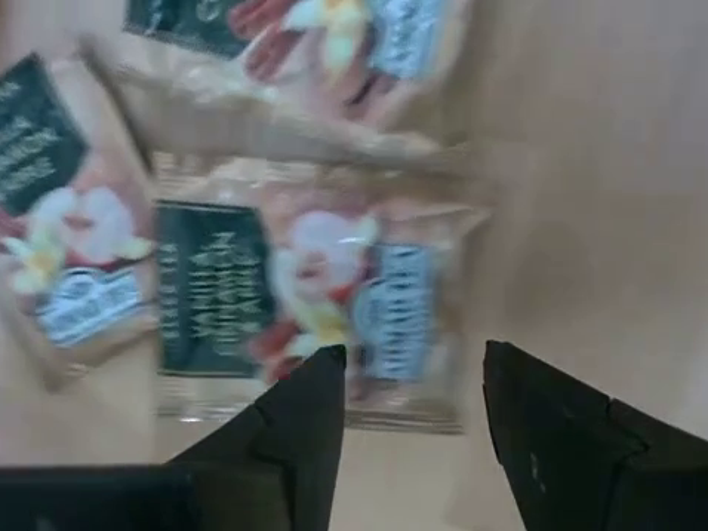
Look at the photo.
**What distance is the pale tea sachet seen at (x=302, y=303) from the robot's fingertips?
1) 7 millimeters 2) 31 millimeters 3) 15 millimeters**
2)

